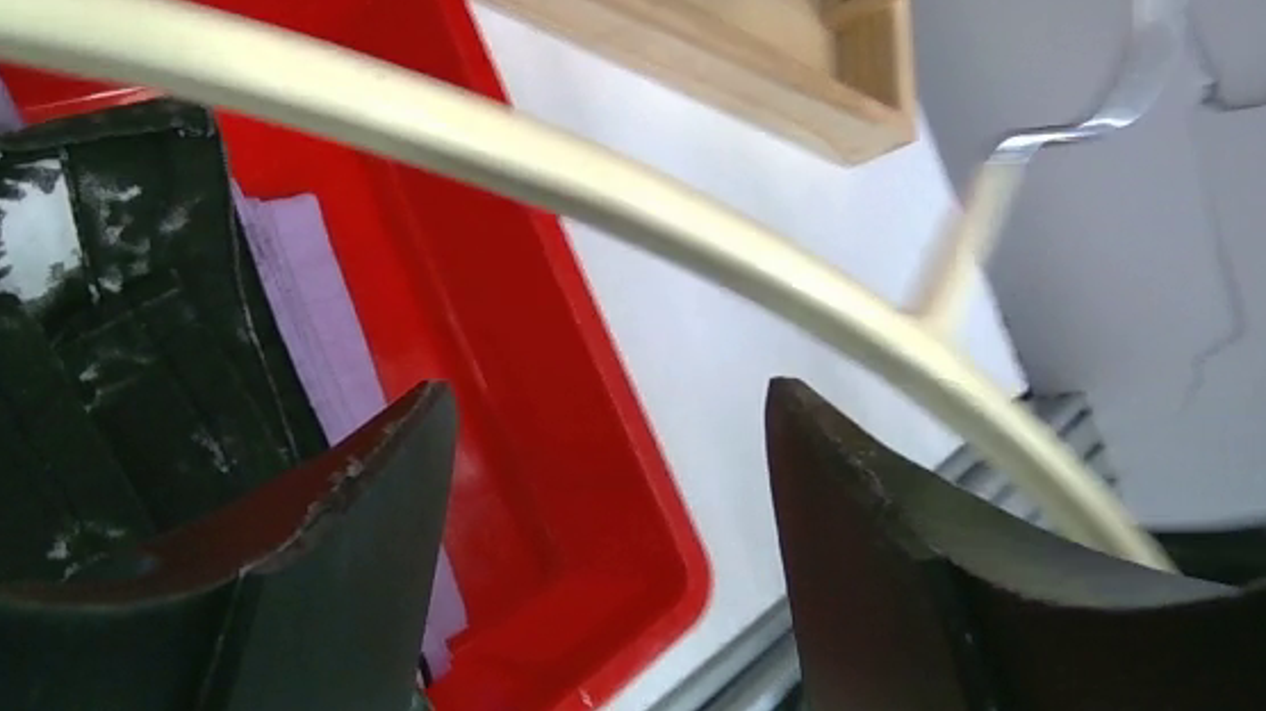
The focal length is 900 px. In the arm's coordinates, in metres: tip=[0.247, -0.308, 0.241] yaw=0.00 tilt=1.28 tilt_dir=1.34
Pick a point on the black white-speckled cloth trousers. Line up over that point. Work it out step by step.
Black white-speckled cloth trousers: at (64, 311)
Going straight down, the gripper lands at: (241, 480)
Error right in the picture ~ -0.071 m
Error up in the picture ~ 0.033 m
Picture right, in the arm's axes = (cos(yaw), sin(yaw)) = (cos(0.00), sin(0.00)) = (1.000, 0.000)
Picture up, in the arm's axes = (-sin(yaw), cos(yaw)) = (0.000, 1.000)
Move = error right * picture right + error up * picture up = -0.071 * (1.000, 0.000) + 0.033 * (0.000, 1.000) = (-0.071, 0.033) m
New position = tip + move = (0.247, -0.308) + (-0.071, 0.033) = (0.176, -0.275) m
Length of the move = sqrt((-0.071)**2 + 0.033**2) = 0.078 m
Already lined up (within 0.02 m)? 0.078 >= 0.02, so no
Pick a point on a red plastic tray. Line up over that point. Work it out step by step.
Red plastic tray: at (565, 356)
Going straight down, the gripper lands at: (241, 480)
Error right in the picture ~ 0.103 m
Error up in the picture ~ 0.050 m
Picture right, in the arm's axes = (cos(yaw), sin(yaw)) = (cos(0.00), sin(0.00)) = (1.000, 0.000)
Picture up, in the arm's axes = (-sin(yaw), cos(yaw)) = (0.000, 1.000)
Move = error right * picture right + error up * picture up = 0.103 * (1.000, 0.000) + 0.050 * (0.000, 1.000) = (0.103, 0.050) m
New position = tip + move = (0.247, -0.308) + (0.103, 0.050) = (0.350, -0.258) m
Length of the move = sqrt(0.103**2 + 0.050**2) = 0.114 m
Already lined up (within 0.02 m)? 0.114 >= 0.02, so no
